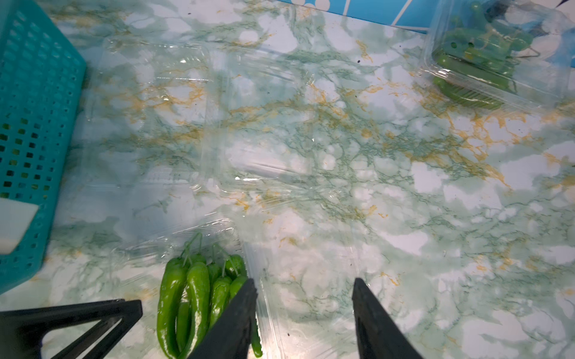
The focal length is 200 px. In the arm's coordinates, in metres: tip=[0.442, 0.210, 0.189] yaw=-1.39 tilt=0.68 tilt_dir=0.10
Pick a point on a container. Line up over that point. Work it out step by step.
Container: at (148, 105)
Spot straight below the gripper: (288, 246)
Offset right in the image ~ -0.203 m
Offset up in the image ~ 0.179 m
Image right, in the arm's axes = (cos(yaw), sin(yaw)) = (cos(-1.39), sin(-1.39)) = (0.180, -0.984)
Image up, in the arm's axes = (-sin(yaw), cos(yaw)) = (0.984, 0.180)
Move = offset right * image right + offset up * image up = -0.203 * (0.180, -0.984) + 0.179 * (0.984, 0.180) = (0.140, 0.232) m
Target = tip + move = (0.442, 0.210) + (0.140, 0.232) = (0.582, 0.442) m
Length of the move = sqrt(0.140**2 + 0.232**2) = 0.271 m
Lined up to begin with (within 0.02 m)? 0.271 >= 0.02, so no
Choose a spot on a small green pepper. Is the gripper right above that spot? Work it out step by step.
Small green pepper: at (172, 284)
Spot straight below the gripper: (288, 246)
Offset right in the image ~ -0.126 m
Offset up in the image ~ -0.034 m
Image right, in the arm's axes = (cos(yaw), sin(yaw)) = (cos(-1.39), sin(-1.39)) = (0.180, -0.984)
Image up, in the arm's axes = (-sin(yaw), cos(yaw)) = (0.984, 0.180)
Move = offset right * image right + offset up * image up = -0.126 * (0.180, -0.984) + (-0.034) * (0.984, 0.180) = (-0.056, 0.118) m
Target = tip + move = (0.442, 0.210) + (-0.056, 0.118) = (0.386, 0.328) m
Length of the move = sqrt((-0.056)**2 + 0.118**2) = 0.131 m
Lined up (within 0.02 m)? 0.131 >= 0.02, so no
